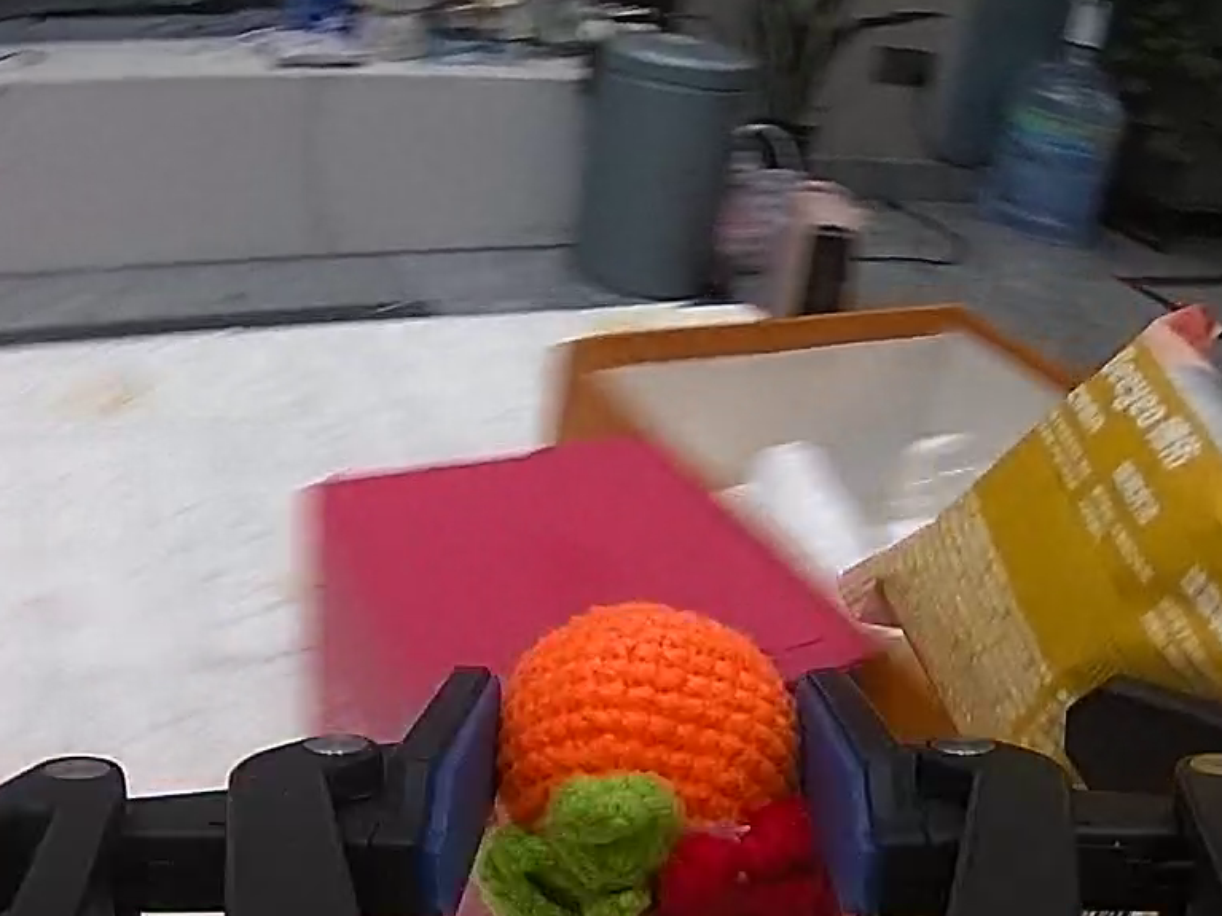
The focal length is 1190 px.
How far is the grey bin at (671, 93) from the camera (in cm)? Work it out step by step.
True size ≈ 21.9 cm
Edge pixels: (586, 151), (724, 177)
Size in pixels = √((724 − 586)² + (177 − 151)²) = 140 px
Distance from the camera = focal length × true size ÷ size in pixels = 1190 × 21.9 ÷ 140 = 186.2 cm
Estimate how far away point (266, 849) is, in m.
0.087
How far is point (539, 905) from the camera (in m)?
0.131
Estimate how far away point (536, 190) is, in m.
1.931
